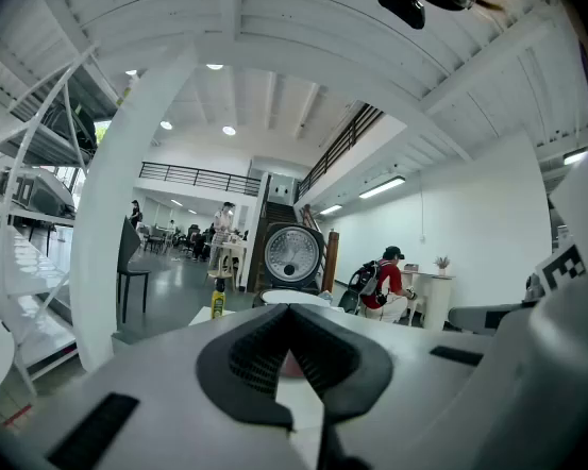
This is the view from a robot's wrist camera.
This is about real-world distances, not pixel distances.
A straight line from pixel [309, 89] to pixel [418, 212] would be 4.65 m long.
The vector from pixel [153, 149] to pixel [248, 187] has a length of 4.33 m.
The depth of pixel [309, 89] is 3.89 m.
